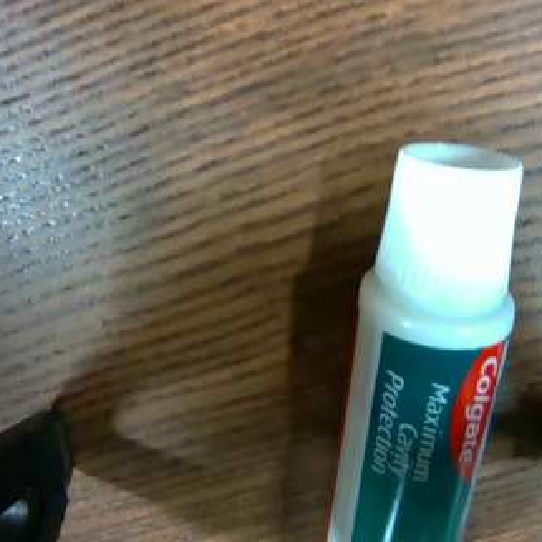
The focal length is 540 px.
> From the gripper, is the teal toothpaste tube toward the left or right edge of the image?
Right.
> Which vertical image direction should the gripper follow to keep its distance from the teal toothpaste tube?
Down.
